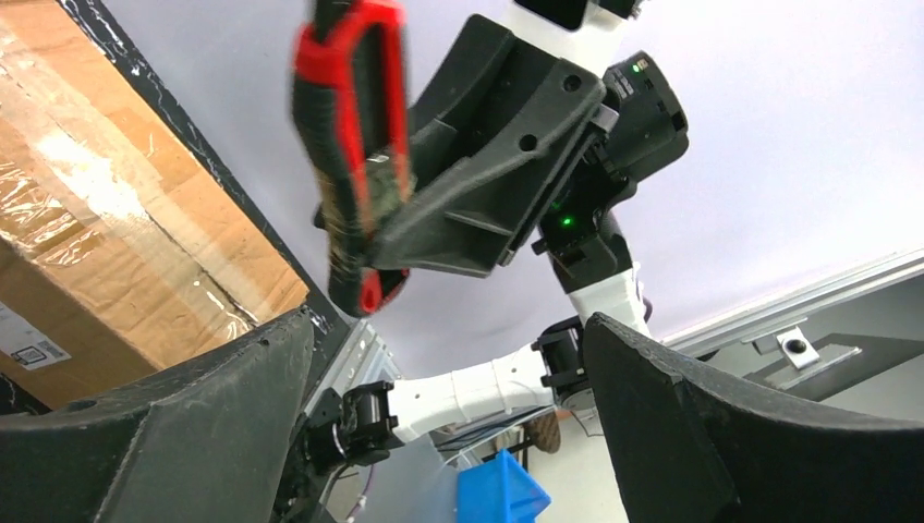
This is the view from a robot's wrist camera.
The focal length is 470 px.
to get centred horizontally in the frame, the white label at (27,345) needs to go right.
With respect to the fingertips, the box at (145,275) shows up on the left side of the frame.
